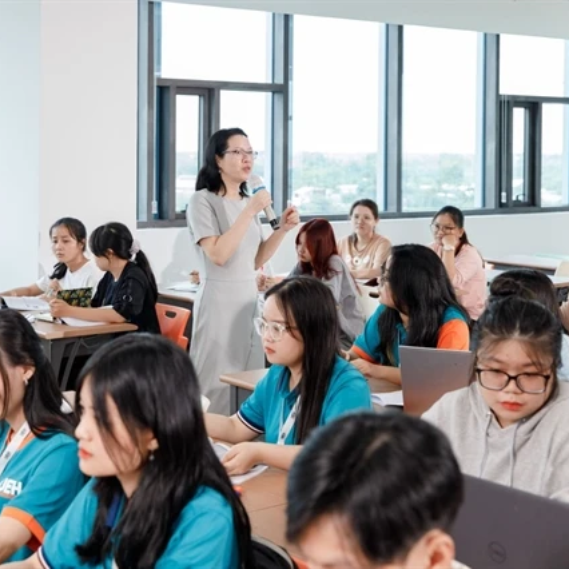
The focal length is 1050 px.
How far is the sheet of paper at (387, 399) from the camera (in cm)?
323.4
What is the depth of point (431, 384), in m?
2.932
